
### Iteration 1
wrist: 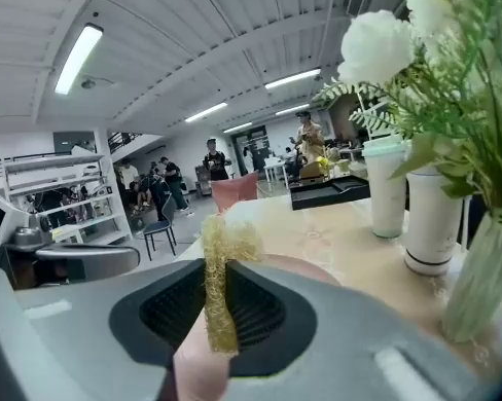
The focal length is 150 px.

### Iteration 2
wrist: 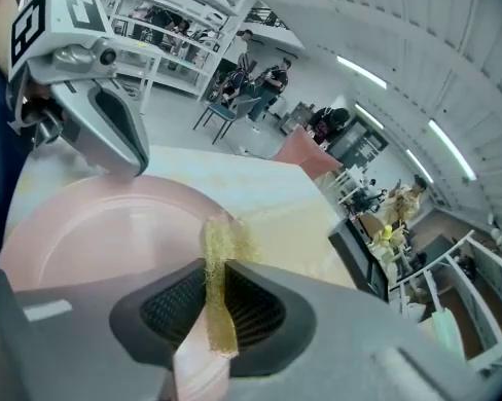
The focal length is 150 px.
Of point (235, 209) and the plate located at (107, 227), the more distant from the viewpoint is point (235, 209).
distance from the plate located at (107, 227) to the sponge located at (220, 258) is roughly 12 centimeters
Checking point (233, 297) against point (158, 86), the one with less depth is point (233, 297).
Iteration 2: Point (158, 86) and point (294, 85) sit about 447 centimeters from each other.
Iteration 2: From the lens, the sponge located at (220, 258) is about 11 centimeters away.
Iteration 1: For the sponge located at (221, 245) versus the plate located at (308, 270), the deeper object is the plate.
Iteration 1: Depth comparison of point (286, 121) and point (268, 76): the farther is point (286, 121).
